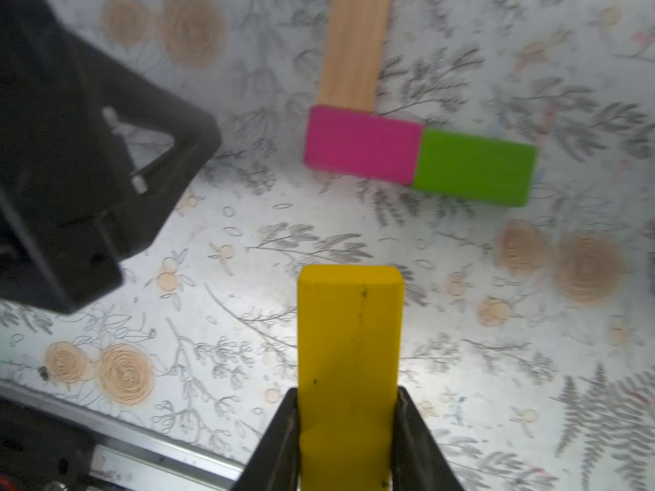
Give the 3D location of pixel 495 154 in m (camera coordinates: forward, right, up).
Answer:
(0.138, 0.088, 0.045)

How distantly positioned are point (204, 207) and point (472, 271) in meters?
0.165

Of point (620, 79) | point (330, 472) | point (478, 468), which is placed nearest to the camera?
point (330, 472)

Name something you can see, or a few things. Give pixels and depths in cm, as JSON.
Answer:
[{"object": "pink block", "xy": [363, 144], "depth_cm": 14.4}, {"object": "yellow block", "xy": [350, 332], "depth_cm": 7.7}]

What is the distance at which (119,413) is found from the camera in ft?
0.629

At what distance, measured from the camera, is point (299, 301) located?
0.252 ft

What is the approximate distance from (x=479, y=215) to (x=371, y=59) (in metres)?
0.100

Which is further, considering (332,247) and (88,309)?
(88,309)

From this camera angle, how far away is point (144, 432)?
0.190 metres

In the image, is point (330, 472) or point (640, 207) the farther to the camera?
point (640, 207)

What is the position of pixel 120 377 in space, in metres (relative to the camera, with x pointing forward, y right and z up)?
(0.189, -0.134, -0.080)

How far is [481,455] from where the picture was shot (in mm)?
167

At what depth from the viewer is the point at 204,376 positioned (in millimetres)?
183

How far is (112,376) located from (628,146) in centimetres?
33.8

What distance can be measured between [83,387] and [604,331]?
1.081ft

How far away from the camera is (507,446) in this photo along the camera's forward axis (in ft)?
0.540

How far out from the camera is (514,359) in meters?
0.159

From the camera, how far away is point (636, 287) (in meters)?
0.148
